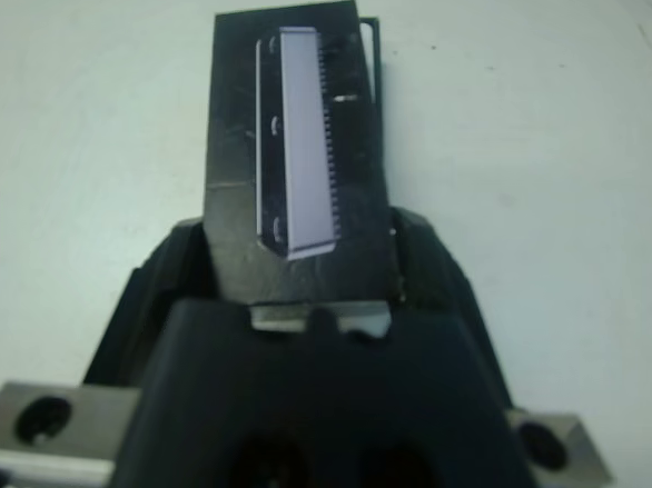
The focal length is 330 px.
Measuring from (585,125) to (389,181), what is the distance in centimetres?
9.6

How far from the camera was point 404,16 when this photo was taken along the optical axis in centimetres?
19.3

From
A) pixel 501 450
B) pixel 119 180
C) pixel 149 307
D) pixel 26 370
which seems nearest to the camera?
pixel 501 450

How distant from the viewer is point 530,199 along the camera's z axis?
0.486 feet

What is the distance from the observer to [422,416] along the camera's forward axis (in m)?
0.045

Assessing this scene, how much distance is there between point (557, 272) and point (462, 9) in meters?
0.156

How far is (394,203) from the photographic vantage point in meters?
0.148

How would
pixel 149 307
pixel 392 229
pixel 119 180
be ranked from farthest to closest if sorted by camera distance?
pixel 119 180 > pixel 392 229 > pixel 149 307

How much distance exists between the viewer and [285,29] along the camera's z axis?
0.121 metres

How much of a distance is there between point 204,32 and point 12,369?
199 millimetres

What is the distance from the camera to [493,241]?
0.463ft

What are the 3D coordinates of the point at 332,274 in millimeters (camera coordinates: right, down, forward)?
(2, 8, 92)

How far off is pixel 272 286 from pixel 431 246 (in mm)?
44

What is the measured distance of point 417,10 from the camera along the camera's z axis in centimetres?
19.4

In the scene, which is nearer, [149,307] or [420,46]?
[149,307]

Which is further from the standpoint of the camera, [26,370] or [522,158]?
[522,158]

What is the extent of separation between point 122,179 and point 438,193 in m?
0.150

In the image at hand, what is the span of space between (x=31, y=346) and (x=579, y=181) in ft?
0.796

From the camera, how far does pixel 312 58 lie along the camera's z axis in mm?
117

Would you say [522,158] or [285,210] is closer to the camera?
[285,210]

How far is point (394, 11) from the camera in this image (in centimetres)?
19.5

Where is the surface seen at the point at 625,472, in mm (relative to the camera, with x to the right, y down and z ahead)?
(98, 75, 109)

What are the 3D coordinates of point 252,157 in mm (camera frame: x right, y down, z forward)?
(-24, -28, 104)
